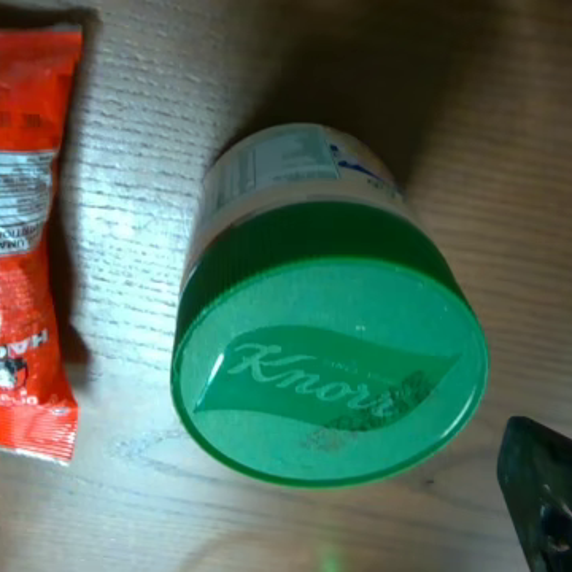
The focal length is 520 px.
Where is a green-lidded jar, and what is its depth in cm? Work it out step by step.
Position in the image: (331, 364)
Opposite edges: (171, 388), (434, 245)
Apparent size = sqrt((434 - 171)**2 + (388 - 245)**2) = 299 px
Real size ~ 6.0 cm
Distance = focal length * real size / apparent size = 520 * 6.0 / 299 = 10.4 cm
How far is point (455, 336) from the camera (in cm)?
9.5
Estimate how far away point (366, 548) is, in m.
0.289
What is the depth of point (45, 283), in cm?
17.4
